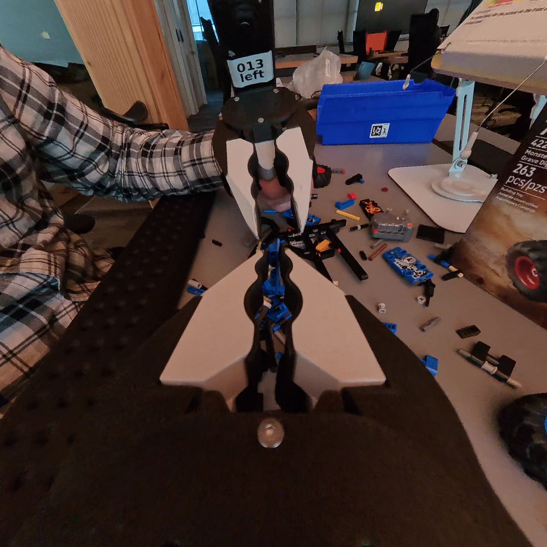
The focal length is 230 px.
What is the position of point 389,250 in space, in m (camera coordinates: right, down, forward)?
(0.143, -0.028, 0.285)

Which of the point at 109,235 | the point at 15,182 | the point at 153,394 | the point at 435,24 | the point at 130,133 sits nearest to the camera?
the point at 153,394

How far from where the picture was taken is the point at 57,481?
4.6cm

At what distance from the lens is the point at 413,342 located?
0.682 ft

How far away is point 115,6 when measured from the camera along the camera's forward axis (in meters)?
0.531

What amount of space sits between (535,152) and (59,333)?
47.1 centimetres

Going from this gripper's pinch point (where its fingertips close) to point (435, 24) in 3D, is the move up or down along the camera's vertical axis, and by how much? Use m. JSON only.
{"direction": "up", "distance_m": 1.930}

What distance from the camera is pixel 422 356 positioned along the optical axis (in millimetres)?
199

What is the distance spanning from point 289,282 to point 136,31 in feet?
2.726

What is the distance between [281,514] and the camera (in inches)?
1.54

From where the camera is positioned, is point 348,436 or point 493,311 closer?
point 348,436

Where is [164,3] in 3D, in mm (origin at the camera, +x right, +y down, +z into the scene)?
(-1705, -4217, 3581)

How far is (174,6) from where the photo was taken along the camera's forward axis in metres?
3.891

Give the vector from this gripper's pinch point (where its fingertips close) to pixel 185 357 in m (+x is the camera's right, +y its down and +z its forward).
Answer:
(-0.027, 0.040, -0.083)

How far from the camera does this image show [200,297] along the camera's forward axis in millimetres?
93

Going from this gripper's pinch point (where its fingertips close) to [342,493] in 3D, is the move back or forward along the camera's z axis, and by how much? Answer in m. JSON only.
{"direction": "back", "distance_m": 0.111}

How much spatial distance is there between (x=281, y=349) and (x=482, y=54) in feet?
1.339

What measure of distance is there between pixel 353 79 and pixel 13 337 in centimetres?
177.8

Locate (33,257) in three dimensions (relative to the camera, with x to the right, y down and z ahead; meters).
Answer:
(-0.242, -0.016, 0.231)

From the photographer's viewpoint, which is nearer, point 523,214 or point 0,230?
point 523,214

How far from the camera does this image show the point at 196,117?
426.6 centimetres

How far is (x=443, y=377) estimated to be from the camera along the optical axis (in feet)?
0.608

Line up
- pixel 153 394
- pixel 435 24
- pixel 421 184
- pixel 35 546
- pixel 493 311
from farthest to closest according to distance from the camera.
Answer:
pixel 435 24 → pixel 421 184 → pixel 493 311 → pixel 153 394 → pixel 35 546

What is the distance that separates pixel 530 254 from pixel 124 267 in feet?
1.337

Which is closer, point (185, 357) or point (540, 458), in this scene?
point (185, 357)

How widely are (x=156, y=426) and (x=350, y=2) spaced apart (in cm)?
771.5

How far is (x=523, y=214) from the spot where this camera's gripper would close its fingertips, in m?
0.217
